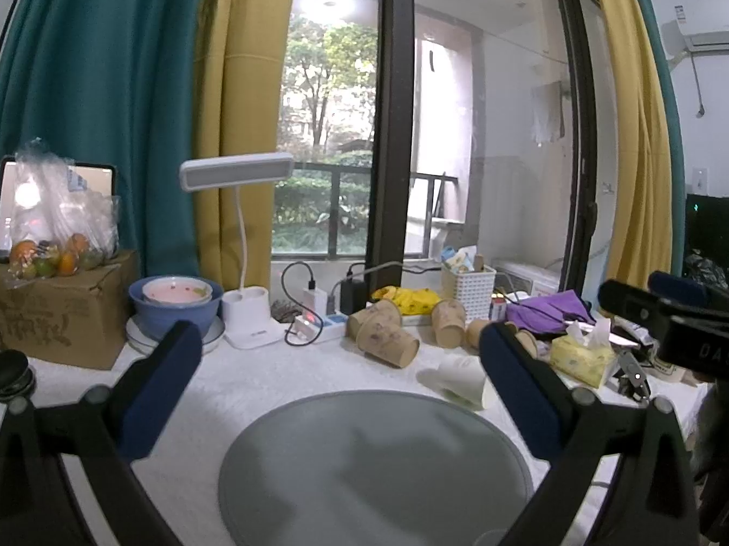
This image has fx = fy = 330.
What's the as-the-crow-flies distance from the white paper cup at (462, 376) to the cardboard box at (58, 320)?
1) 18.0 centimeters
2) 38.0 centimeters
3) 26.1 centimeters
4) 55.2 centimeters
4)
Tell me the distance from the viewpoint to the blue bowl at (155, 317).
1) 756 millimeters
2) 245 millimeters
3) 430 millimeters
3)
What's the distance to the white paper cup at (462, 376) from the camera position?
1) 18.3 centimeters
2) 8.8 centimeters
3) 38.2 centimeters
3)
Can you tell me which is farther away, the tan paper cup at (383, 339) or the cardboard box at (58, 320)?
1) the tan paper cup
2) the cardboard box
1)
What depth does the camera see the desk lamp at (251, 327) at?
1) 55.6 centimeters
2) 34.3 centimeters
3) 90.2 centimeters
1)
